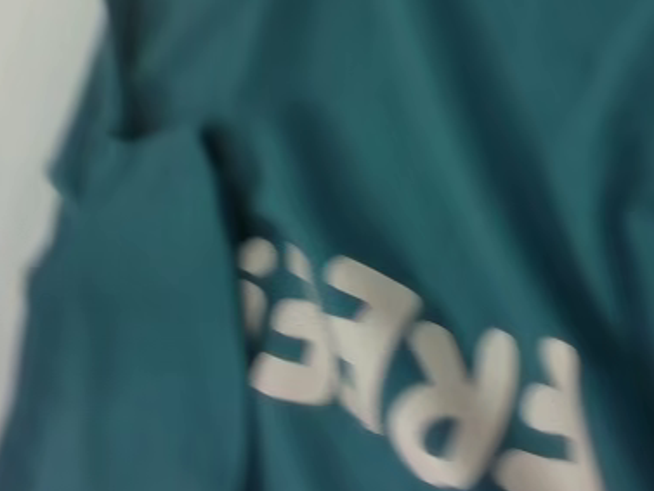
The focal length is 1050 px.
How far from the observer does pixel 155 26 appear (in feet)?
1.529

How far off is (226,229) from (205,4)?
0.110 meters

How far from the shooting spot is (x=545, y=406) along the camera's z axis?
296 mm

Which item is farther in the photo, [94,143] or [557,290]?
[94,143]

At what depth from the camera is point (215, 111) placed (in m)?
0.409

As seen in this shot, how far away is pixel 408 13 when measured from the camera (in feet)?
1.170

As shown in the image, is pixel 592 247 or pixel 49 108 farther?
pixel 49 108

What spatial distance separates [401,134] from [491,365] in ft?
0.286

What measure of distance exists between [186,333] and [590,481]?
17.5 centimetres

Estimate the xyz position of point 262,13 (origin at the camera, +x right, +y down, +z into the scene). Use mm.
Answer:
(-25, -90, 403)

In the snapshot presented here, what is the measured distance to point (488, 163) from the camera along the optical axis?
12.59 inches

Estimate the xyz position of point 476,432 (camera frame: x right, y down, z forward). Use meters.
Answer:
(0.043, 0.054, 0.304)

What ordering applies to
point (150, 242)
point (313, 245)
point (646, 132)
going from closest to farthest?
1. point (646, 132)
2. point (313, 245)
3. point (150, 242)

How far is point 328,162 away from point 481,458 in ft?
0.403

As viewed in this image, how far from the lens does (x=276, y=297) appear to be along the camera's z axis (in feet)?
1.255

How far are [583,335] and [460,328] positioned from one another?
1.90 inches

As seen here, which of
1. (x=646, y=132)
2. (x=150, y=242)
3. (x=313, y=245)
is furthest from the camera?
(x=150, y=242)

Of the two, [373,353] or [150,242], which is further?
[150,242]

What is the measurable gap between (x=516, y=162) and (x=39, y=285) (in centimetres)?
23.4

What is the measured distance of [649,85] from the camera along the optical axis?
11.37 inches

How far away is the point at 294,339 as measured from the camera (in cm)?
37.3

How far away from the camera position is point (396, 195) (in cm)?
34.9

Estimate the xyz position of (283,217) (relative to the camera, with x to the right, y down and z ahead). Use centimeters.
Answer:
(-1.5, -1.0, 37.1)
